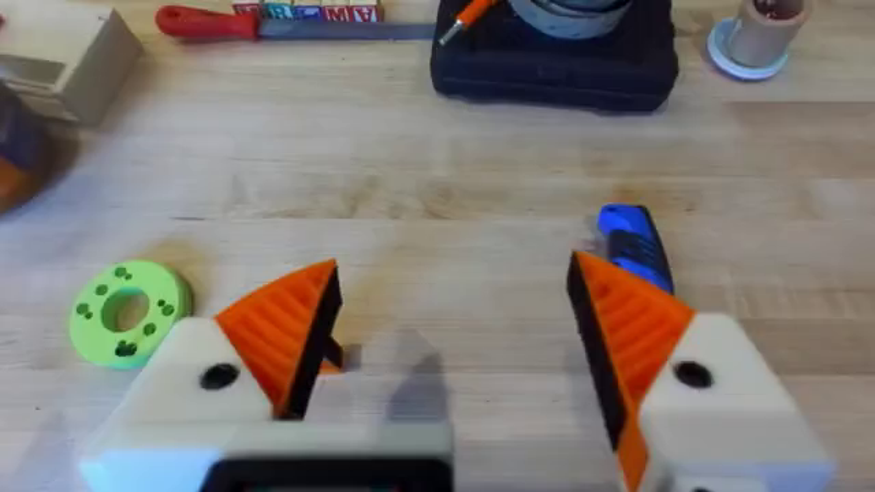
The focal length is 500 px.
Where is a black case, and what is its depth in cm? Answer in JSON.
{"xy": [555, 49], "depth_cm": 46.1}
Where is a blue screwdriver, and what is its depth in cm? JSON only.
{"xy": [629, 246], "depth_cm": 40.7}
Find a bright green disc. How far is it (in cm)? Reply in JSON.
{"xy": [123, 313], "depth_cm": 41.5}
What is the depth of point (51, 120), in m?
0.503
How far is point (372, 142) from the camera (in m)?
0.491
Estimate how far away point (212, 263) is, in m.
0.438
